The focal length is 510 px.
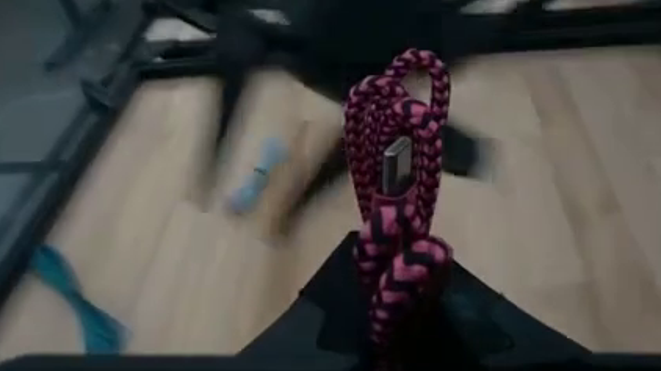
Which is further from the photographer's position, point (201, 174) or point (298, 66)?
point (201, 174)

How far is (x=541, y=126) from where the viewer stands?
0.561 metres

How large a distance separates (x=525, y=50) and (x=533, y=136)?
183 millimetres

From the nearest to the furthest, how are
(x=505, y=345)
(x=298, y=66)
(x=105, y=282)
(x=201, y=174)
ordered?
(x=505, y=345) < (x=298, y=66) < (x=105, y=282) < (x=201, y=174)

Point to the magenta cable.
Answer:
(397, 146)

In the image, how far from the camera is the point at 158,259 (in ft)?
1.665

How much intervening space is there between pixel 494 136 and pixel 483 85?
10.3cm

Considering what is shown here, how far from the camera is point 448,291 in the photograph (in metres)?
0.077

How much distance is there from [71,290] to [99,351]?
0.087 meters

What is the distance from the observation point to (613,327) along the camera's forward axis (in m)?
0.385

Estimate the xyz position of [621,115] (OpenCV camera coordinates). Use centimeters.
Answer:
(32.7, -7.9, 55.6)

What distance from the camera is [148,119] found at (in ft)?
2.254

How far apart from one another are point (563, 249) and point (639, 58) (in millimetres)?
343

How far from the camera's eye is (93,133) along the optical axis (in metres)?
0.664

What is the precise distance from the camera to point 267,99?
26.62 inches

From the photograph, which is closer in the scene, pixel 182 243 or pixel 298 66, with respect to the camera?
pixel 298 66

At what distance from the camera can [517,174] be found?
1.692 ft

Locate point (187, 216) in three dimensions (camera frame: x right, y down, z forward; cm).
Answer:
(-15.2, 3.3, 54.3)

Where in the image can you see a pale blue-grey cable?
(256, 177)
